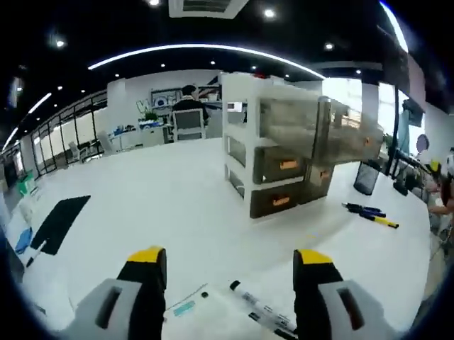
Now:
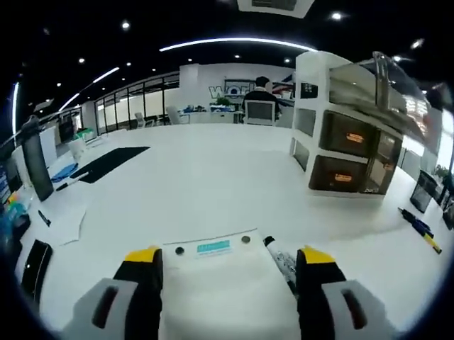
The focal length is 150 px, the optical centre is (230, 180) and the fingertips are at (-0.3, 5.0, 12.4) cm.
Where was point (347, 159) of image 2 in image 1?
[282, 184]
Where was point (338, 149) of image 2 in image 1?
[272, 179]
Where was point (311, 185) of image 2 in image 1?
[251, 216]
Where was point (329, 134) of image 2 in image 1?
[262, 169]
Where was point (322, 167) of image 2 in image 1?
[259, 199]
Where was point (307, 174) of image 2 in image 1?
[246, 205]
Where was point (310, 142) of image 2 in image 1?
[244, 174]
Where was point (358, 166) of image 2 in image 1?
[295, 185]
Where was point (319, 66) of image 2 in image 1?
[248, 94]
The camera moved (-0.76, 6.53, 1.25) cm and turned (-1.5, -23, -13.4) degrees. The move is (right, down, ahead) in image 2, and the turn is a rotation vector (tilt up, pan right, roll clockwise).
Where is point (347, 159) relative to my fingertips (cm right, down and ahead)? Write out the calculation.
Same point in image 1: (282, 184)
Lens distortion: too large to triangulate
Depth ≈ 18.1 cm
Right of the camera ≈ 18.4 cm
Down from the camera ≈ -3.4 cm
Offset = (right, down, depth) - fingertips = (18.4, -3.4, 18.1) - (-0.3, 5.0, 12.4) = (18.7, -8.4, 5.7) cm
Would the fingertips close on that exact spot? no
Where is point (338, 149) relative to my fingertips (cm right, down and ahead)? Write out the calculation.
Same point in image 1: (272, 179)
Lens distortion: too large to triangulate
Depth ≈ 17.7 cm
Right of the camera ≈ 16.0 cm
Down from the camera ≈ -4.7 cm
Offset = (right, down, depth) - fingertips = (16.0, -4.7, 17.7) - (-0.3, 5.0, 12.4) = (16.3, -9.7, 5.3) cm
Would the fingertips close on that exact spot? no
